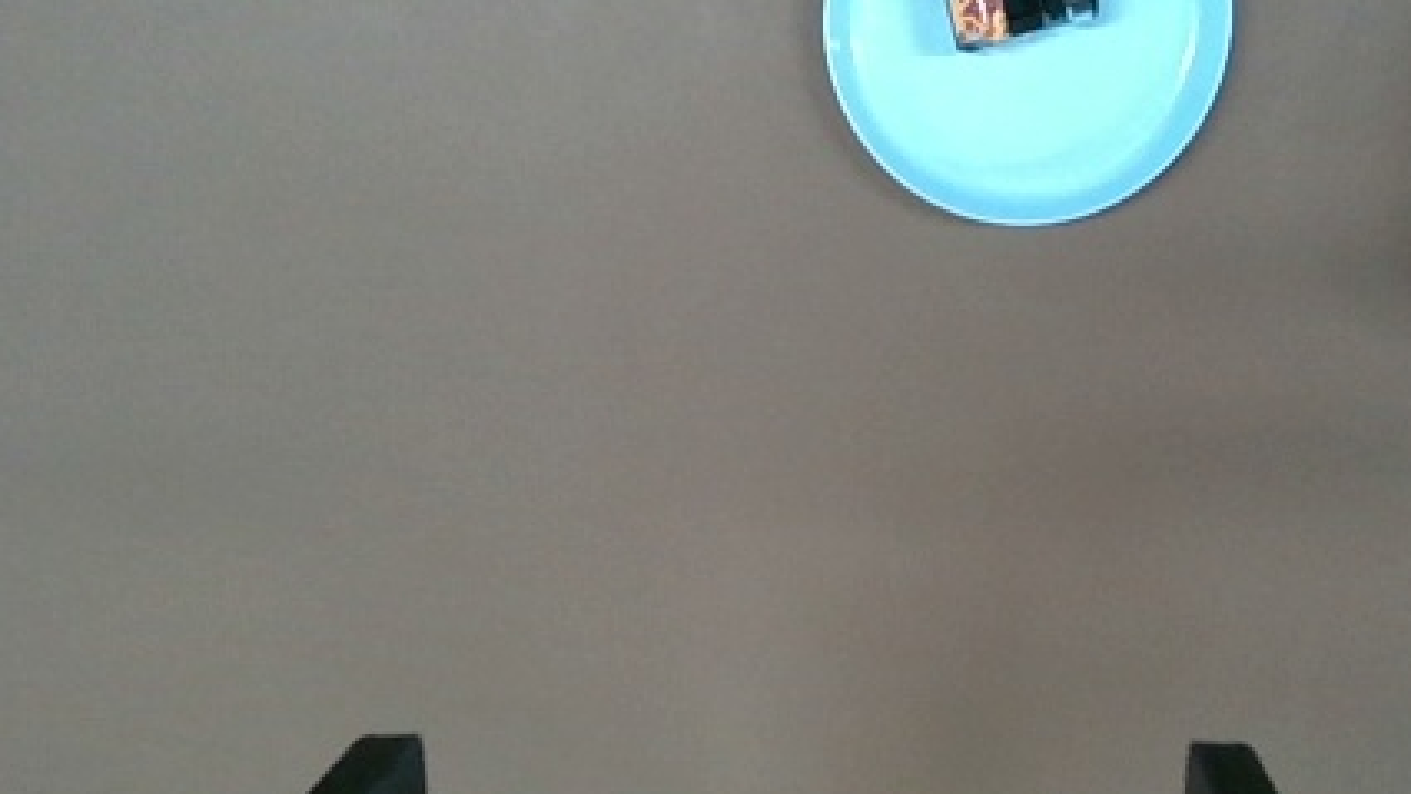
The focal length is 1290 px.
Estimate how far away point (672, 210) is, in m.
0.629
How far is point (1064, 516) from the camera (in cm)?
65.3
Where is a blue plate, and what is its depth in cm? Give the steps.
Location: (1044, 127)
Endpoints: (825, 18), (1230, 18)
Apparent span = 1230 − 825 = 405 px
True span ≈ 18.5 cm
Depth = focal length × true span / apparent span = 1290 × 18.5 / 405 = 58.9 cm
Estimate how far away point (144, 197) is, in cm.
63.8
